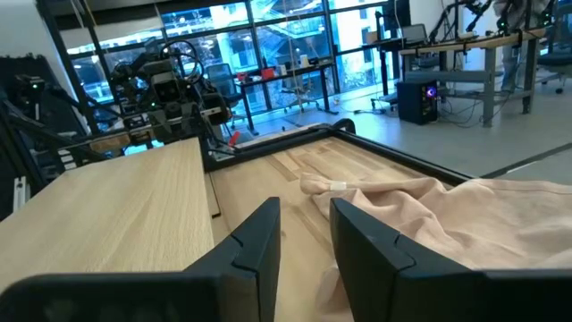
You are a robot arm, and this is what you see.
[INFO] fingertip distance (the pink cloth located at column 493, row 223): 349 millimeters.
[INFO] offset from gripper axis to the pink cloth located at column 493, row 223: 245 millimeters right, 140 millimeters down.
